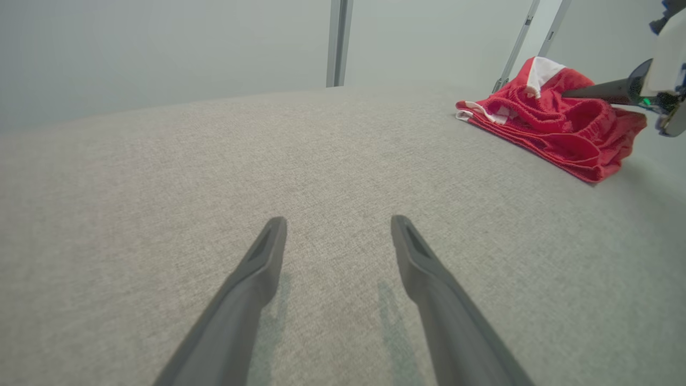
The camera is separated from the pale wall seen at (x=160, y=48) by 48.8 cm.
Along the optical axis, pixel (x=446, y=95) lies beyond pixel (x=434, y=128) by 13.6 cm.
In the depth comparison of pixel (x=154, y=313) and the upright metal post seen at (x=337, y=42), the closer one is pixel (x=154, y=313).
The distance separating the upright metal post seen at (x=337, y=42) and pixel (x=579, y=260) is roughly 69.9 cm.
Weighing pixel (x=264, y=99) against pixel (x=309, y=37) for camera distance, the nearer is pixel (x=264, y=99).
Comparing pixel (x=579, y=260) and pixel (x=121, y=43), the more distant object is pixel (x=121, y=43).
Measured point to point, the pale wall seen at (x=160, y=48) and pixel (x=264, y=99) are 34.1 cm apart.
Straight-line distance, pixel (x=154, y=313) to pixel (x=121, y=43): 55.6 cm.
